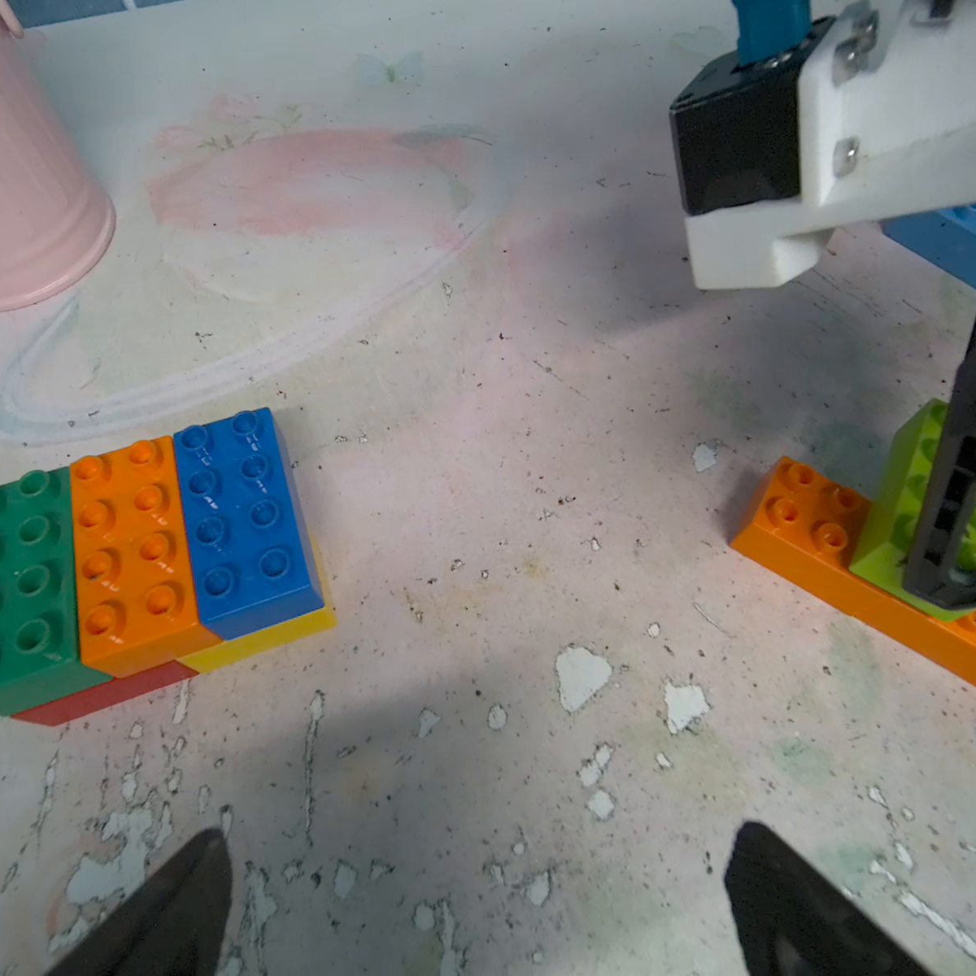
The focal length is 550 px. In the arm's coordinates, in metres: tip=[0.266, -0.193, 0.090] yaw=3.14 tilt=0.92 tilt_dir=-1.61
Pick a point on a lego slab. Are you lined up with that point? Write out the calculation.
Lego slab: at (131, 557)
Where the gripper would land if lowered straight down: (468, 821)
Offset right in the image ~ -0.101 m
Offset up in the image ~ 0.066 m
Image right, in the arm's axes = (cos(yaw), sin(yaw)) = (cos(3.14), sin(3.14)) = (-1.000, 0.002)
Image up, in the arm's axes = (-sin(yaw), cos(yaw)) = (-0.002, -1.000)
Move = offset right * image right + offset up * image up = -0.101 * (-1.000, 0.002) + 0.066 * (-0.002, -1.000) = (0.101, -0.066) m
Goal = tip + move = (0.266, -0.193) + (0.101, -0.066) = (0.367, -0.259) m
Length of the move = sqrt(0.101**2 + (-0.066)**2) = 0.121 m
Lined up (within 0.02 m)? 0.121 >= 0.02, so no
